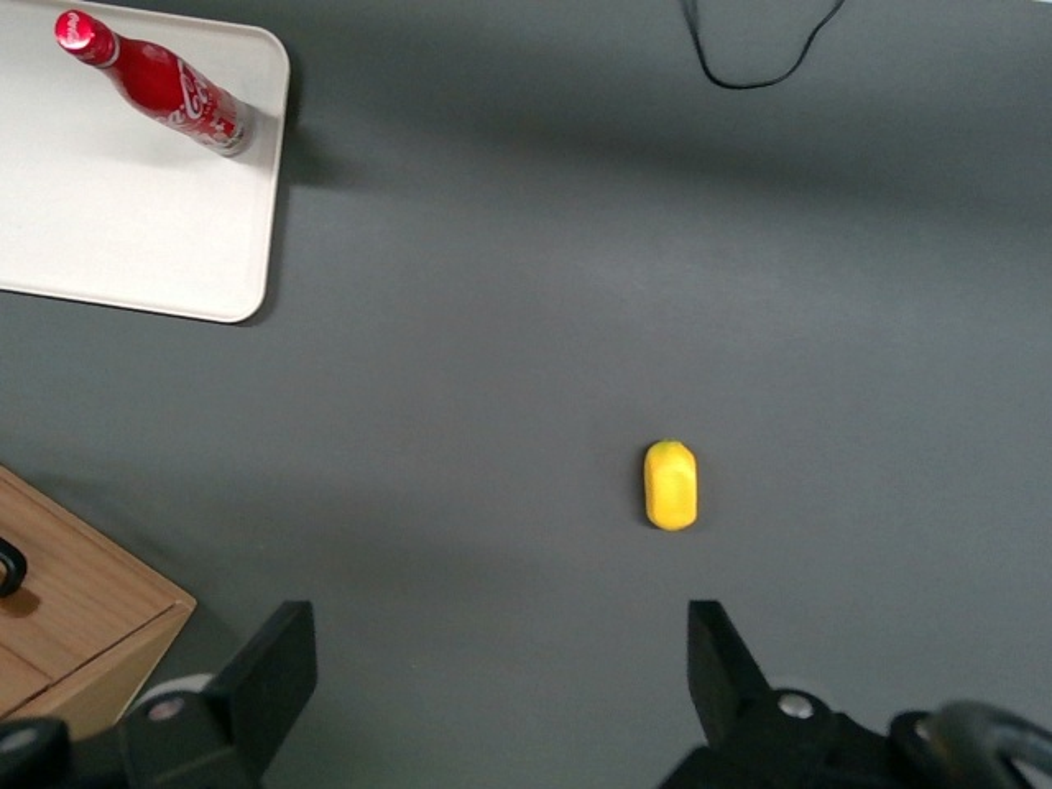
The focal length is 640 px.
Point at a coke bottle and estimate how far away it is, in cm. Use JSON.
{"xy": [156, 84], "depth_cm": 44.1}
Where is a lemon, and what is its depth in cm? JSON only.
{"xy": [671, 484], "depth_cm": 55.1}
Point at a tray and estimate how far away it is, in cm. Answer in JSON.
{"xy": [115, 216], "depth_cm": 58.8}
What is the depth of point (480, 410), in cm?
59.5
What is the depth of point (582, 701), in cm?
61.6
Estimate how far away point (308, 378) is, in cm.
59.6
